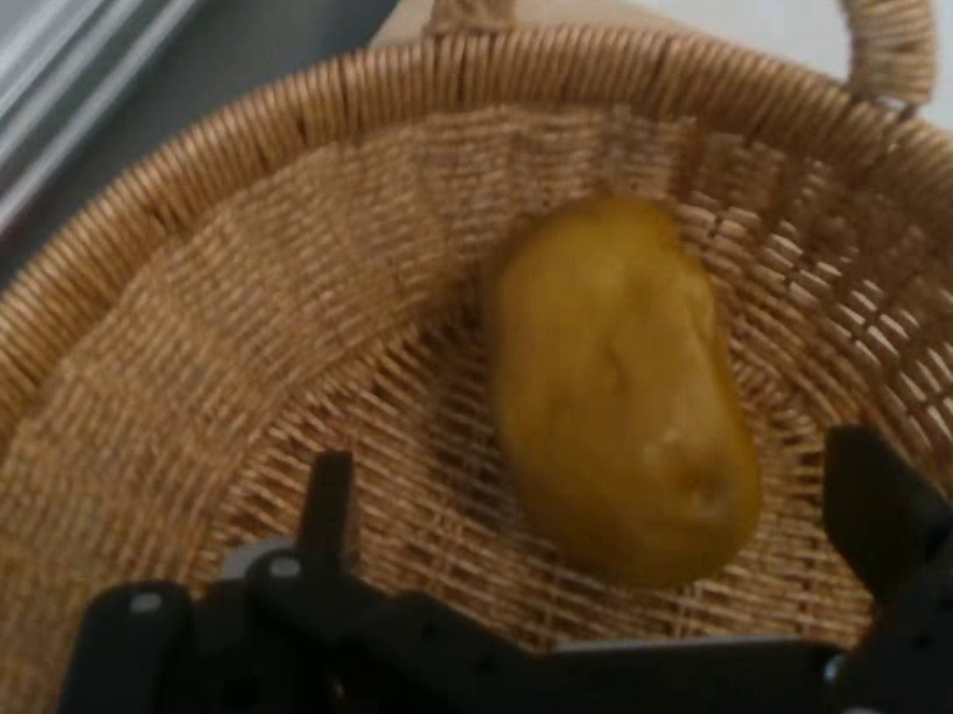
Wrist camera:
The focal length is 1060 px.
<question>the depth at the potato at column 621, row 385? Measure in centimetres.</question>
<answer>23.5 cm.</answer>
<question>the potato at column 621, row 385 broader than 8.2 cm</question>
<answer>No.</answer>
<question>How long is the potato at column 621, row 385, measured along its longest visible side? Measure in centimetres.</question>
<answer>9.2 cm.</answer>
